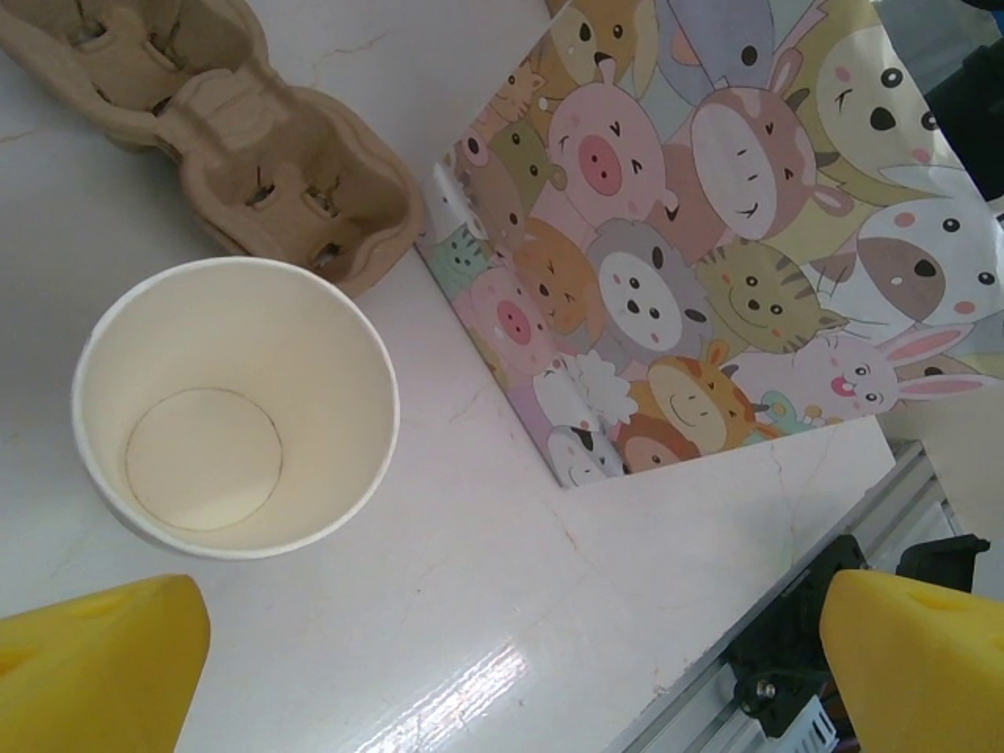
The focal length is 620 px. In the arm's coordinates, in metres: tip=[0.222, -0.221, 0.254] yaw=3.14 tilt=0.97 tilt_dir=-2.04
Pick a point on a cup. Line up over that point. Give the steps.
Cup: pixel (239, 414)
Going straight down, the gripper lands at: (229, 615)
Gap right in the picture: about -0.015 m
Gap up in the picture: about 0.082 m
Picture right, in the arm's axes = (cos(yaw), sin(yaw)) = (cos(3.14), sin(3.14)) = (-1.000, 0.002)
Picture up, in the arm's axes = (-sin(yaw), cos(yaw)) = (-0.002, -1.000)
Move = gap right * picture right + gap up * picture up = -0.015 * (-1.000, 0.002) + 0.082 * (-0.002, -1.000) = (0.015, -0.082) m
Target = tip + move = (0.222, -0.221) + (0.015, -0.082) = (0.237, -0.303) m
Length of the move = sqrt(0.015^2 + (-0.082)^2) = 0.083 m
Lined up before the move (within 0.02 m)? 0.083 >= 0.02, so no
